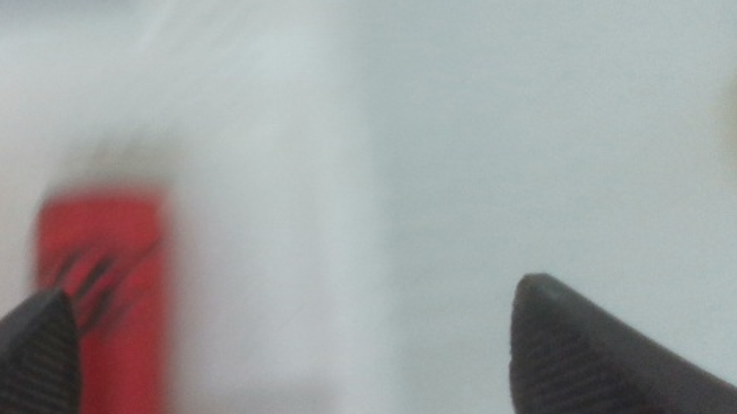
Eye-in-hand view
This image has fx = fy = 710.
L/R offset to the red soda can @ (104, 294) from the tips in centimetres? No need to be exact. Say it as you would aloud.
Left: seven centimetres

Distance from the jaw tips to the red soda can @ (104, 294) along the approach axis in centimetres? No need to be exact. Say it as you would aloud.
Fourteen centimetres

